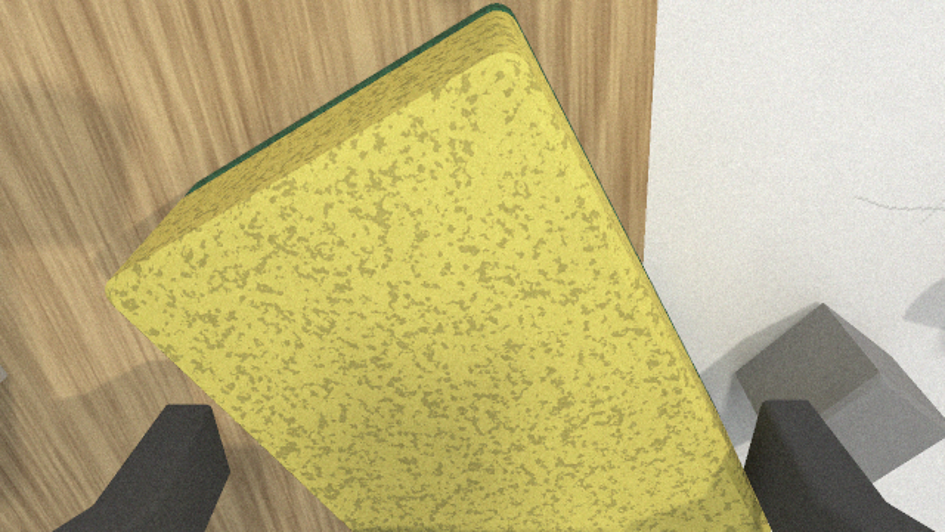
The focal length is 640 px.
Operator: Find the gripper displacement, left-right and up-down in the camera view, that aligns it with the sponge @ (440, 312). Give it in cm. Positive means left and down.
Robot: 0.7, -3.5
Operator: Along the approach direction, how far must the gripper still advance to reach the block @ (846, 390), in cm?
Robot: 0.7
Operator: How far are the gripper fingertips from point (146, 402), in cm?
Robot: 8.9
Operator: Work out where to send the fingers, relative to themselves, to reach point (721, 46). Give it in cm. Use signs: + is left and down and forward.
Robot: -4.1, -6.6, 2.9
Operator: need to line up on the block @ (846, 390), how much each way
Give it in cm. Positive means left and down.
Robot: -7.0, -0.6
